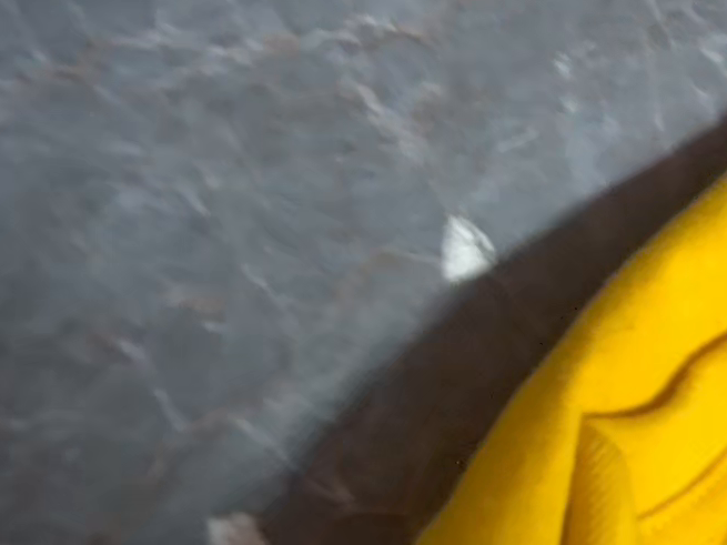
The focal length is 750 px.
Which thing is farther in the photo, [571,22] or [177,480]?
[571,22]

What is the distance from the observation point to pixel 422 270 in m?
0.108

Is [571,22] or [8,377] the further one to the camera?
[571,22]

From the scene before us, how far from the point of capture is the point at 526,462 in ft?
0.312

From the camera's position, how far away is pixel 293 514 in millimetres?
100

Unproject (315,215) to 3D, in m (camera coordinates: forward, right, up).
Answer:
(0.104, -0.005, 0.007)

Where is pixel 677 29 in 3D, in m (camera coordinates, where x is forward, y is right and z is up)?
(0.125, 0.055, 0.039)

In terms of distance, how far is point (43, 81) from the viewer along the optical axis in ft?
0.314

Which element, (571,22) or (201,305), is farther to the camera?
(571,22)

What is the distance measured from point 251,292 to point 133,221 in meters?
0.015

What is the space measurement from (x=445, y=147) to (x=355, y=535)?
0.175ft

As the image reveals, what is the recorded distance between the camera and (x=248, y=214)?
101mm

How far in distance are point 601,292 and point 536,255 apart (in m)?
0.011

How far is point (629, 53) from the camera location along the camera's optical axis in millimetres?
122

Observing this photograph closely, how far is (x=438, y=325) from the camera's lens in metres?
0.108

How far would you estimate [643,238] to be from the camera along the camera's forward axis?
12.0cm

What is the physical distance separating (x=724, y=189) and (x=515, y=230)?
3.8cm

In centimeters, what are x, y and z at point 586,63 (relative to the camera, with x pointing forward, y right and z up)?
(11.9, 3.6, 3.1)

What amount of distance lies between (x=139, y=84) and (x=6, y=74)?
13 mm

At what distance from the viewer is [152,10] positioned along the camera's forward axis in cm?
10.0

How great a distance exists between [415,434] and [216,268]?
0.034 metres
